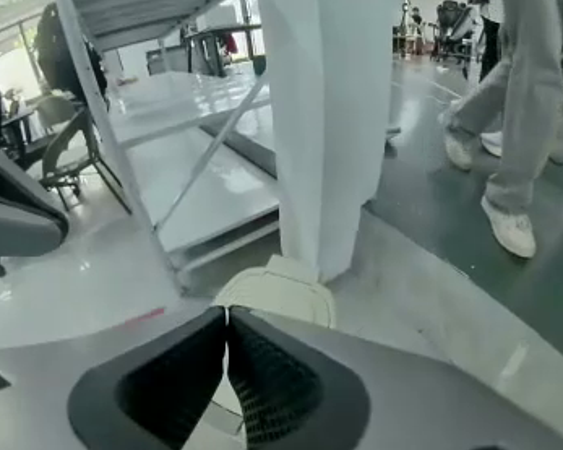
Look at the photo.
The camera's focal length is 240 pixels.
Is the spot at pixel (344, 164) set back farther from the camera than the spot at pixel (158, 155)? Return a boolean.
False
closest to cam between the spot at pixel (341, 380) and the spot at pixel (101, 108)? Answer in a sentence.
Of the spot at pixel (341, 380) and the spot at pixel (101, 108), the shallower in depth is the spot at pixel (341, 380).
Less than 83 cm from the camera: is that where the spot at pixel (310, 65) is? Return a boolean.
True
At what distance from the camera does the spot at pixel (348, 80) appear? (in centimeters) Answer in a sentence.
The distance from the camera to the spot at pixel (348, 80) is 49.1 cm.
